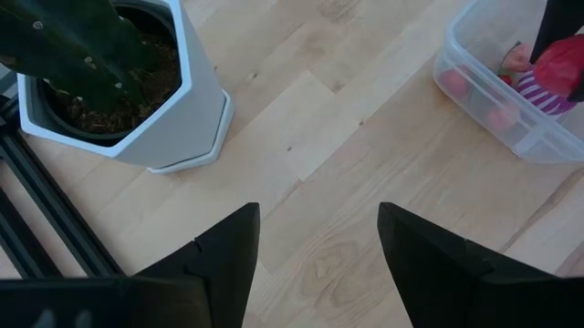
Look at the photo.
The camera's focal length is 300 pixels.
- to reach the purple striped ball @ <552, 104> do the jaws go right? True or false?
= true
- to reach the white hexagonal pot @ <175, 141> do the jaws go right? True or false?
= false
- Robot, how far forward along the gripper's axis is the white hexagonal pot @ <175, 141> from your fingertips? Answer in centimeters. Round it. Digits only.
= 15
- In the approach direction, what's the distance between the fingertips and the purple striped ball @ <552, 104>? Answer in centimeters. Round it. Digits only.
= 19
